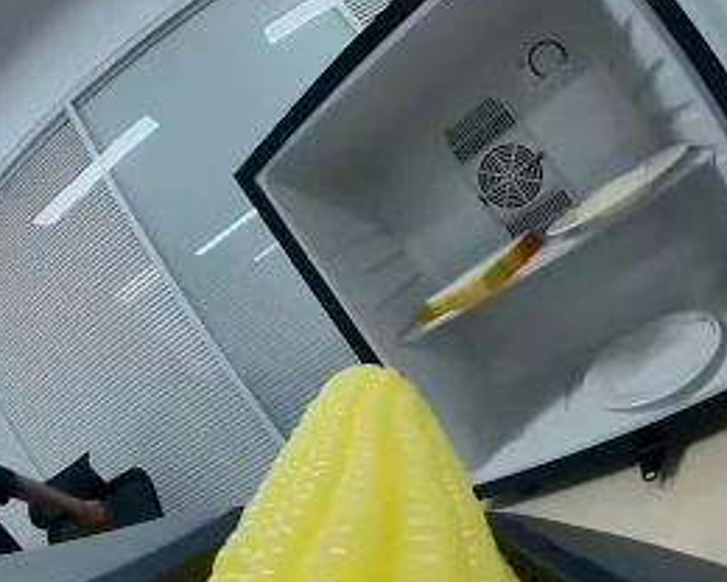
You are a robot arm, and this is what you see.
Depth reading at pixel (79, 15), in m? Answer in a sentence. The z-distance from the camera to pixel (79, 15) is 1.46 m.
Does pixel (34, 183) lie farther from the camera than pixel (412, 88)? Write 1 for yes and 0 for no. 1
How far does pixel (225, 40) lie from the point of view of this shot, in m? Answer in a sentence. Relative to the camera, pixel (225, 40) sits at a depth of 1.44 m.
Distance of pixel (110, 99) from the lens, in m? Answer in a sentence. Pixel (110, 99) is at a depth of 1.47 m.
Check: pixel (602, 172) nearer than 0.35 m to camera? Write 1 for yes and 0 for no. 0
the depth at pixel (308, 160), in m? Answer in a sentence. The range from the camera to pixel (308, 160) is 0.45 m.
Quick check: how far is pixel (225, 40) from pixel (34, 183), in m? Answer in a sentence. Pixel (225, 40) and pixel (34, 183) sit about 0.98 m from each other.
